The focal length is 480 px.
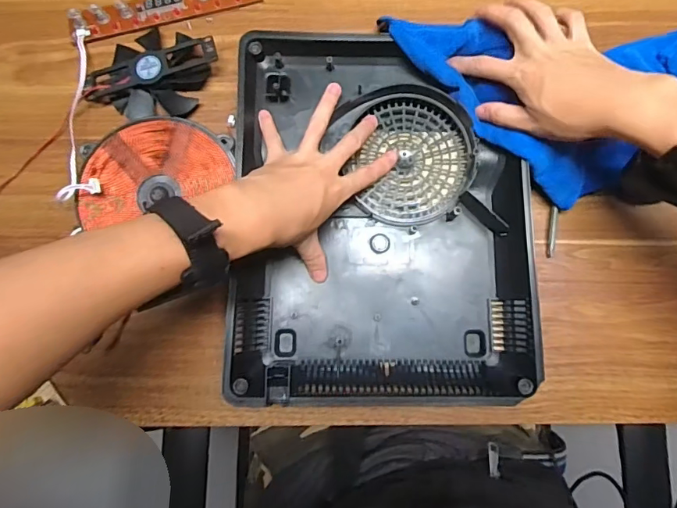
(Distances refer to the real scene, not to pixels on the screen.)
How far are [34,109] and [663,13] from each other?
699 millimetres

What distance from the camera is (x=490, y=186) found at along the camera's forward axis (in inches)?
18.08

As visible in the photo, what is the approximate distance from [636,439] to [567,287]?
21.5cm

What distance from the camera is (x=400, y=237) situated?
46.4 centimetres

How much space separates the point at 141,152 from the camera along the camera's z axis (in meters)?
0.472

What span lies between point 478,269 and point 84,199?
15.35 inches

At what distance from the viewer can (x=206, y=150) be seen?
47.4 cm

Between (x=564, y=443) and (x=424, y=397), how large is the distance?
357 millimetres

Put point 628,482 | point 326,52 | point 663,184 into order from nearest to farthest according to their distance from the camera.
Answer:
point 663,184
point 326,52
point 628,482

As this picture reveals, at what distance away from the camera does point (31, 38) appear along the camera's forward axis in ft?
1.636

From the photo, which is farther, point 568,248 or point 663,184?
point 568,248

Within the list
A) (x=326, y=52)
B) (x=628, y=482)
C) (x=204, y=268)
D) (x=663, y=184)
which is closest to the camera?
(x=204, y=268)

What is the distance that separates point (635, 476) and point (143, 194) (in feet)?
1.985

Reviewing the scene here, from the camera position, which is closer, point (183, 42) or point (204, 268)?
point (204, 268)

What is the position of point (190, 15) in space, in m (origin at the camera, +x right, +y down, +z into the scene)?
(-0.157, -0.256, 0.495)

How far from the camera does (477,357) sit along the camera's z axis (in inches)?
17.87

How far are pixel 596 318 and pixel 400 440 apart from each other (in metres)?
0.272

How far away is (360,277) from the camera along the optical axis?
467 mm

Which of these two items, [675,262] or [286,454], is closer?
[675,262]

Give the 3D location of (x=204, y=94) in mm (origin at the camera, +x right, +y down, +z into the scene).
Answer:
(-140, -169, 494)

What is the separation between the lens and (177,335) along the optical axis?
0.486 m

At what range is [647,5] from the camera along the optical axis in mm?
488

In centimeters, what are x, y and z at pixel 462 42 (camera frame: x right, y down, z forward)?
(11.9, -20.2, 43.5)
